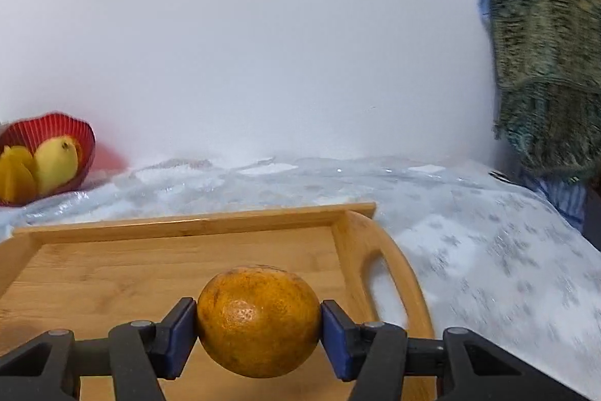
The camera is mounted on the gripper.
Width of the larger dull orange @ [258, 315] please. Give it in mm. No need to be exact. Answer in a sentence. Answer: I'd estimate 43 mm.
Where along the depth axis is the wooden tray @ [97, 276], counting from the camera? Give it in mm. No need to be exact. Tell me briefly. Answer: 303 mm from the camera.
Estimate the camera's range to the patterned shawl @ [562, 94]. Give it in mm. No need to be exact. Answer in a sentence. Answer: The patterned shawl @ [562, 94] sits about 415 mm away.
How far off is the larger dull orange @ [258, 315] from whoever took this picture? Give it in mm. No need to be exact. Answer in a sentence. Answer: The camera is 122 mm from the larger dull orange @ [258, 315].
